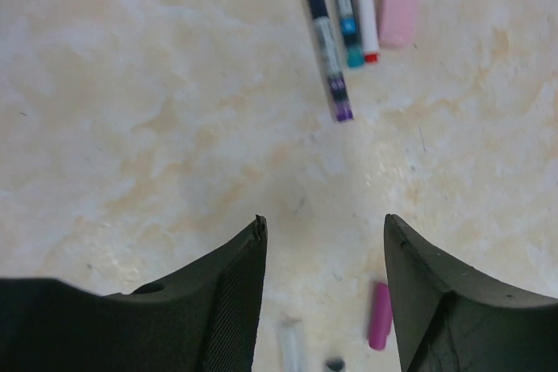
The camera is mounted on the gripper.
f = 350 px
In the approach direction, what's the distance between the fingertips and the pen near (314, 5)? Something like 11.9cm.
